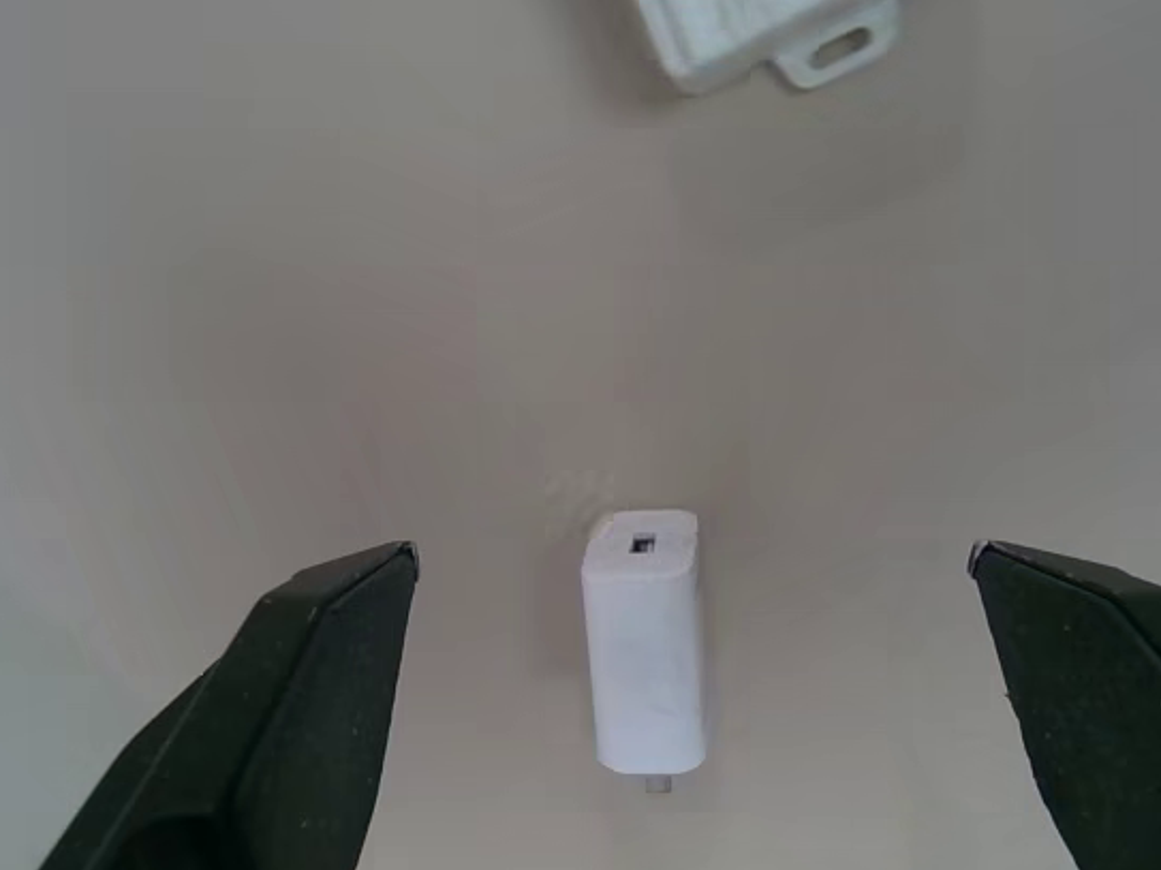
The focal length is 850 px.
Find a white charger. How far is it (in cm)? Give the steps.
Position in the image: (640, 573)
Edge pixels: (589, 653), (702, 648)
Span in the image = √((702 - 589)² + (653 - 648)²) = 113 px
Actual span ≈ 2.3 cm
Depth = focal length × actual span / span in the image = 850 × 2.3 / 113 = 17.3 cm
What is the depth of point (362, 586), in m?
0.085
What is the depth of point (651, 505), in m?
0.190
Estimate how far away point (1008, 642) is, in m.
0.098
